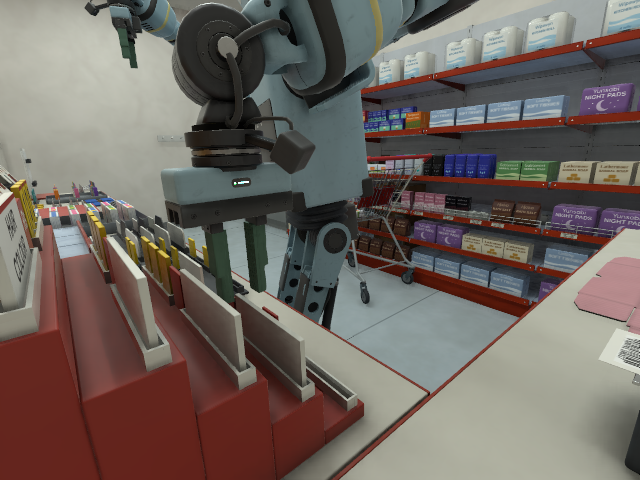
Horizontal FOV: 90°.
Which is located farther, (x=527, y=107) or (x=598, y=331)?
(x=527, y=107)

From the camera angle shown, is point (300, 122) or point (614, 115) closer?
point (300, 122)

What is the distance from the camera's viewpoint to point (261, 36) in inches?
10.39

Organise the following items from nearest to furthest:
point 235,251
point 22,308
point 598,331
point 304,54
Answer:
point 22,308
point 304,54
point 598,331
point 235,251

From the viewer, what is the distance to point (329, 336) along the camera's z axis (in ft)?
1.52

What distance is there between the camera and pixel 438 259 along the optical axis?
2451 mm

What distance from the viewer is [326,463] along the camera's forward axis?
27.7cm

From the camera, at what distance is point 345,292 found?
2511 millimetres

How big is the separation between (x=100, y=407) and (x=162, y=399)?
31mm

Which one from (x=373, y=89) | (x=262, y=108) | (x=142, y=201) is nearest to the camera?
(x=262, y=108)

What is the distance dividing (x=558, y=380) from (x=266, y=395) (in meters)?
0.34

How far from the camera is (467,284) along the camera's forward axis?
2.29 metres

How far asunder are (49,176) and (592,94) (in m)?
5.20

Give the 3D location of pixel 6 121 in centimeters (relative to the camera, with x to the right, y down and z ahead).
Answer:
(-348.4, -131.7, 357.3)

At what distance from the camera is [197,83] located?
0.812 ft

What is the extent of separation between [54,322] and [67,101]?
5014mm

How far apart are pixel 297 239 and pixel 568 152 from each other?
2.23 meters

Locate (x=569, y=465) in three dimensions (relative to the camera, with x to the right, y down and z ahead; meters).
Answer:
(0.208, 0.188, 0.269)

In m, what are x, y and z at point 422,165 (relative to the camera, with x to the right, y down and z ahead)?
(0.770, -0.559, 2.414)

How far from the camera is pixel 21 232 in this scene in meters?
0.21

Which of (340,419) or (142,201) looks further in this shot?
(142,201)

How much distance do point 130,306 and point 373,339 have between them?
5.918 feet

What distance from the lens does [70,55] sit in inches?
149.75
